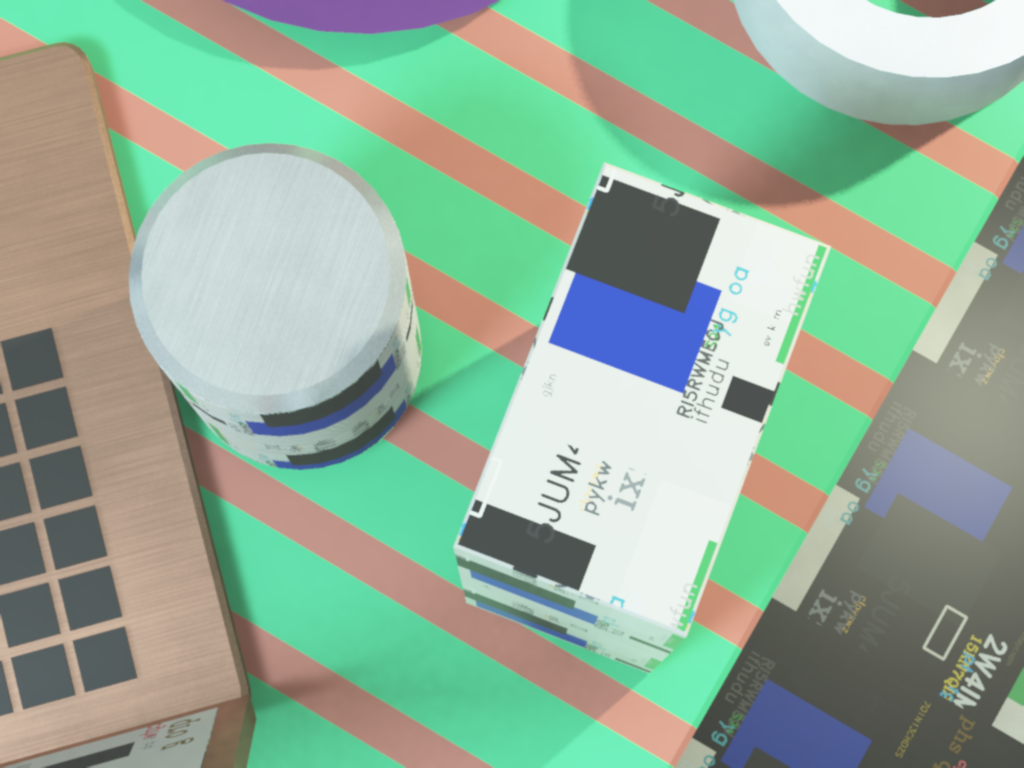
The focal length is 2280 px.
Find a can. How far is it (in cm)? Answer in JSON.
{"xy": [279, 304], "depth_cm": 60.1}
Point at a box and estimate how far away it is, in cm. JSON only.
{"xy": [635, 419], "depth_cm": 55.2}
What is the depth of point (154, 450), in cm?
69.3
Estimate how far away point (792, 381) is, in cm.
70.9
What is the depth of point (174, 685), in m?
0.680
